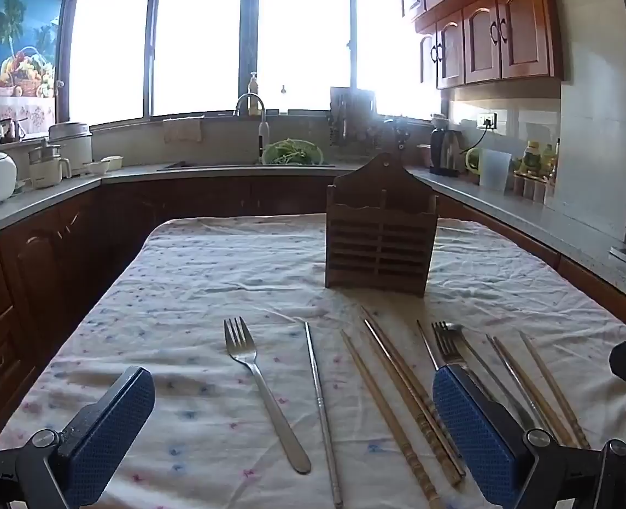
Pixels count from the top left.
**the spot at (15, 160) vs the spot at (345, 206), which is further away**
Looks like the spot at (15, 160).

**Next: the spot at (238, 214) or the spot at (199, 499), which is closer to the camera?**
The spot at (199, 499), by the look of it.

**How far into the scene is the spot at (425, 441), counting from the camera?**
It's roughly 8.7 inches from the lens.

**From this vantage point, how far off is the spot at (553, 391)?**
Around 10.2 inches.

**What's the straight distance from the spot at (345, 206) over to the spot at (15, 160)?**
About 68.7 inches, straight-line.

**camera to the spot at (107, 354) distance pls**
Its depth is about 11.4 inches.

**Measure how far the spot at (553, 391) and the spot at (107, 354) are from each other.**
Roughly 18.1 inches in a straight line.

